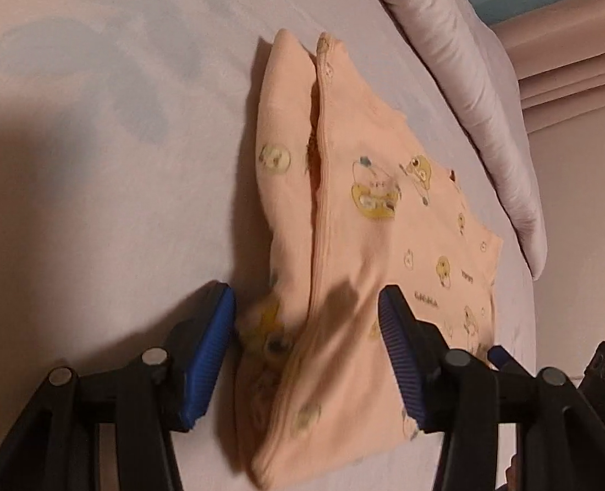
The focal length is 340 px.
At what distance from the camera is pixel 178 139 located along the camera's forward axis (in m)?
0.102

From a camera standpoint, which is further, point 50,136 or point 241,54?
point 241,54

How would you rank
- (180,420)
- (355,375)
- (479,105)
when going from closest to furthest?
(180,420) → (355,375) → (479,105)

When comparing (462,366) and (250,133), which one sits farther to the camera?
(250,133)

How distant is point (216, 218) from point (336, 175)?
0.056 meters

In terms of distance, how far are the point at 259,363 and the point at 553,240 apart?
145.4 centimetres

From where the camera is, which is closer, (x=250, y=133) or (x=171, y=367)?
(x=171, y=367)

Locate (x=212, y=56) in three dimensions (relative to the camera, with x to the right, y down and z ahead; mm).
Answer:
(-37, -75, 117)

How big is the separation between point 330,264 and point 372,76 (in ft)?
0.573

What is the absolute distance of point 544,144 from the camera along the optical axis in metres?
1.172

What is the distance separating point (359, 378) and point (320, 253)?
0.053 metres

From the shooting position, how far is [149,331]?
86mm

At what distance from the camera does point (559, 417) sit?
0.052m

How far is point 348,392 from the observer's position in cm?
12.0

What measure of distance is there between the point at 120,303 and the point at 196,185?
0.046 metres

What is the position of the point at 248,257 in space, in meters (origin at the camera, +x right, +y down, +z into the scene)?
(-0.019, 0.004, 0.118)

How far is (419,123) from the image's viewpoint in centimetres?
29.0

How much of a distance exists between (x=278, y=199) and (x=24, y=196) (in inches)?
3.27

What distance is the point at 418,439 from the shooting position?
184mm

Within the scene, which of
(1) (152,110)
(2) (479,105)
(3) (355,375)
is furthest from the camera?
(2) (479,105)

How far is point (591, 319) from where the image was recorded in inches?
37.57

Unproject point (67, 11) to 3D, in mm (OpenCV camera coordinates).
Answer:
(-78, -73, 70)

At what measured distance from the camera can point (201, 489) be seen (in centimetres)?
8.3
